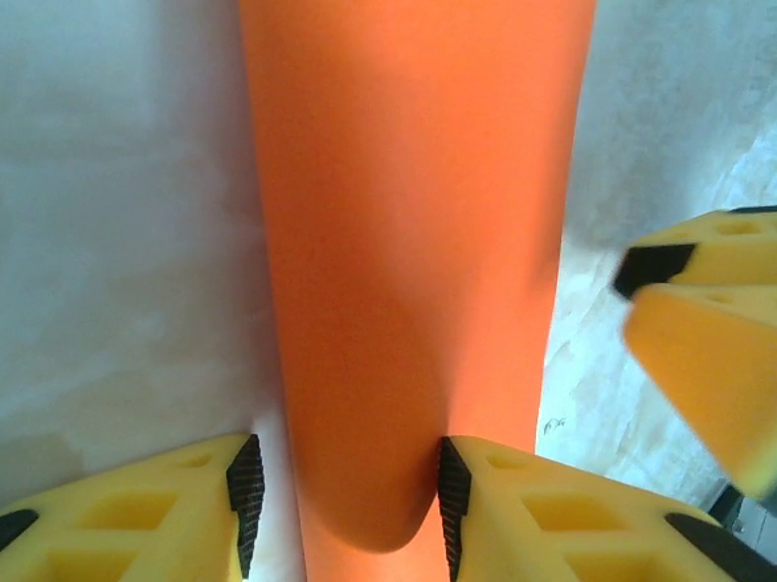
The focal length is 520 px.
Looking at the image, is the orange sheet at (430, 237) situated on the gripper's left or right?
right
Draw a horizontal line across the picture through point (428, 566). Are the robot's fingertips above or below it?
above
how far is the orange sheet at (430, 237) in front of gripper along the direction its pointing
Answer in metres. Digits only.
0.012
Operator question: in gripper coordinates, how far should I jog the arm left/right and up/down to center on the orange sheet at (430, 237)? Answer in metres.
right: 0.014, then up: 0.038
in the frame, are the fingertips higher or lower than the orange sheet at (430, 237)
lower
